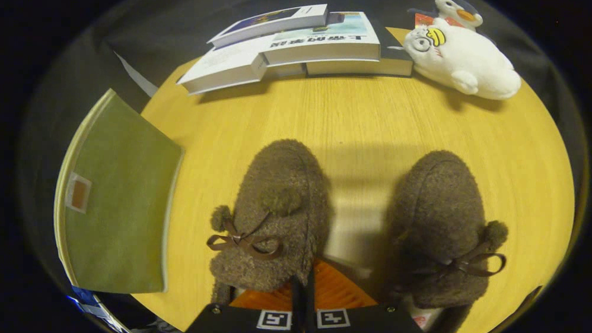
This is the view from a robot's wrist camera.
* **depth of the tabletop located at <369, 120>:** 21.6 centimeters.
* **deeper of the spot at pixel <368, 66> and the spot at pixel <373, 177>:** The spot at pixel <368, 66>.
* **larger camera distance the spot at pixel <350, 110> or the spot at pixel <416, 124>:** The spot at pixel <350, 110>.
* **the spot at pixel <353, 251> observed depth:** 15.6 centimeters.
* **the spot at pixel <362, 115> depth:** 22.2 centimeters.
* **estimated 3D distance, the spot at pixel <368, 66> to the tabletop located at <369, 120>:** 10.7 centimeters.
